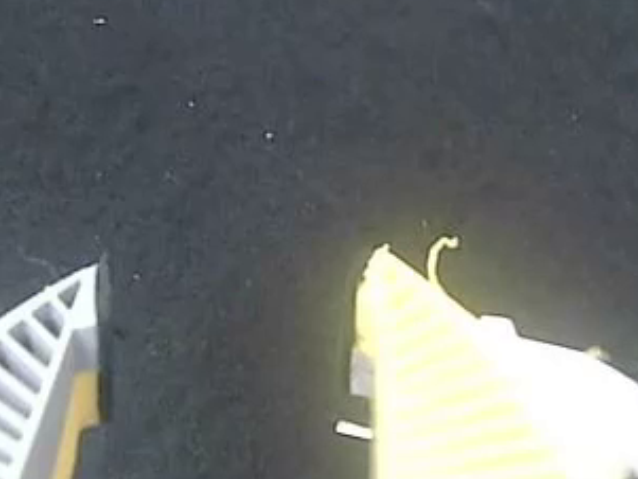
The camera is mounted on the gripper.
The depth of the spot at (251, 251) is 0.239 m.
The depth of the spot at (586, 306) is 0.246 m.
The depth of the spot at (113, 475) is 0.203 m.
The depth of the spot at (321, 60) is 0.277 m.
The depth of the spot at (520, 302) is 0.243 m.
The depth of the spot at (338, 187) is 0.253 m.
